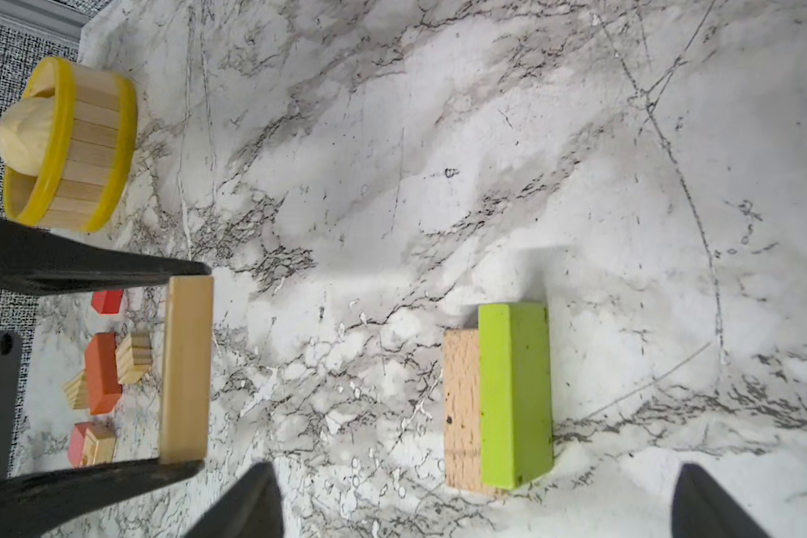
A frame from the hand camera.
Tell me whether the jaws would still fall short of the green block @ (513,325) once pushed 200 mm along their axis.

No

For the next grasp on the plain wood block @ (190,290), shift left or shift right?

Left

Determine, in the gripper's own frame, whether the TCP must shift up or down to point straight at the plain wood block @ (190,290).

Down

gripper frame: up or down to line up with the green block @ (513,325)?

Down

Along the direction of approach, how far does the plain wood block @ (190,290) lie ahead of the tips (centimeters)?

Around 9.1 cm

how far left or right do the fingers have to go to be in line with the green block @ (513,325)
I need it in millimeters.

14 mm to the right

